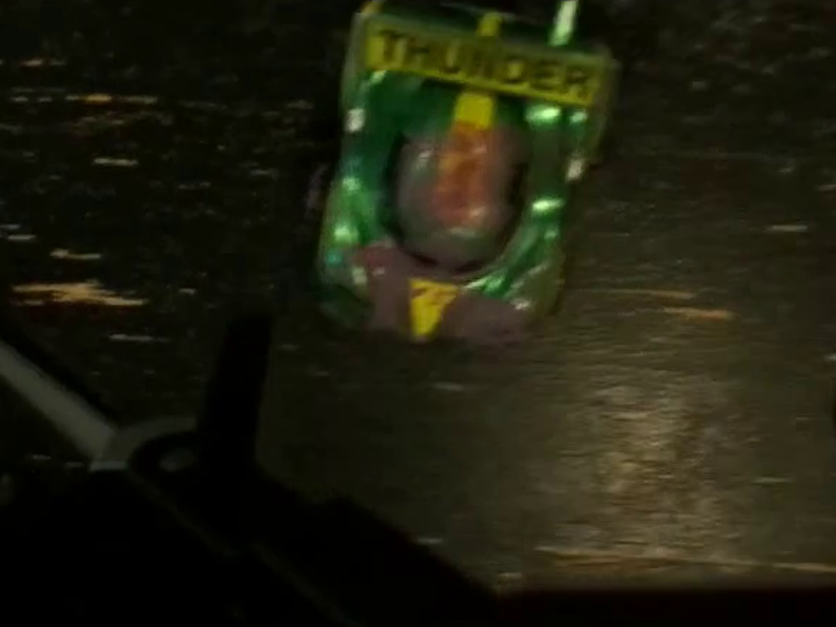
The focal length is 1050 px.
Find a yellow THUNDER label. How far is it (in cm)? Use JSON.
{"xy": [484, 63], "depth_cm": 20.5}
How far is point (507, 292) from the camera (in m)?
0.223
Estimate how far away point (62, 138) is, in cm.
25.9
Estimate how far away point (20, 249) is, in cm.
26.7
